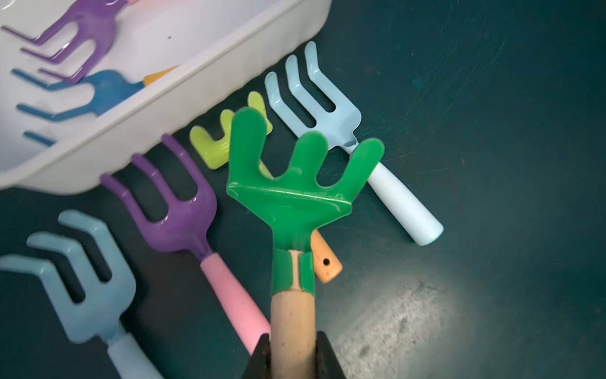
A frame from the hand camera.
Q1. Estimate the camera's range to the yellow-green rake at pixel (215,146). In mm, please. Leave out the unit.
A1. 206

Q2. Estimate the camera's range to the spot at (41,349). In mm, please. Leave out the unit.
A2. 172

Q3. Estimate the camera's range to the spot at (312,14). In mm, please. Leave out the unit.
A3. 202

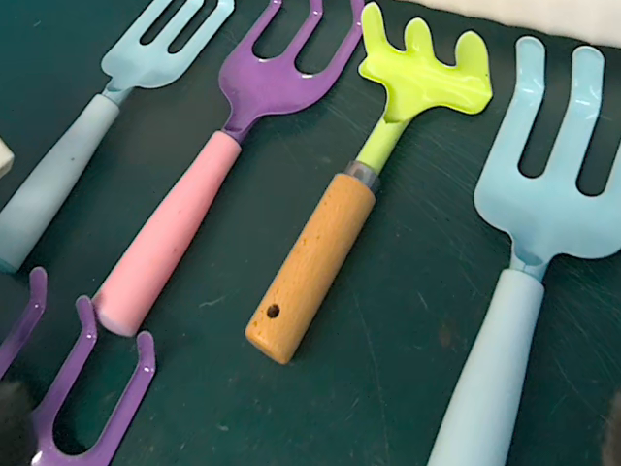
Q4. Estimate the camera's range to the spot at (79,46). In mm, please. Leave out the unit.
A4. 457

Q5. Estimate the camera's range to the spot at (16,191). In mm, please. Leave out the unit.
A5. 411

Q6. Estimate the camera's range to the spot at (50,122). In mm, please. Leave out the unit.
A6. 430

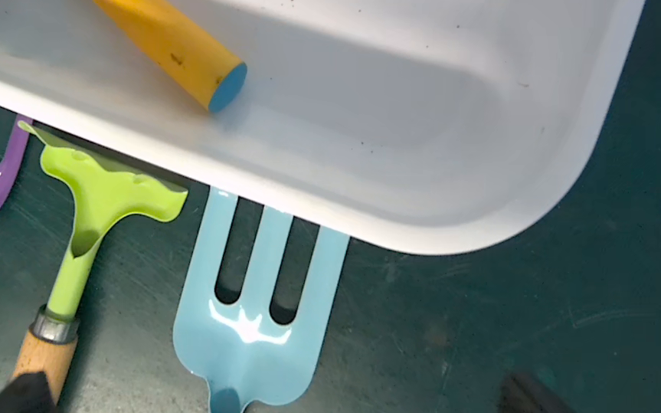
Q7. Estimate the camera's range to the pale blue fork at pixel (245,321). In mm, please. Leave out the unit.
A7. 236

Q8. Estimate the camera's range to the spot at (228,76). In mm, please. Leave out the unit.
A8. 206

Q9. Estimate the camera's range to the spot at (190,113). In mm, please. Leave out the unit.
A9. 203

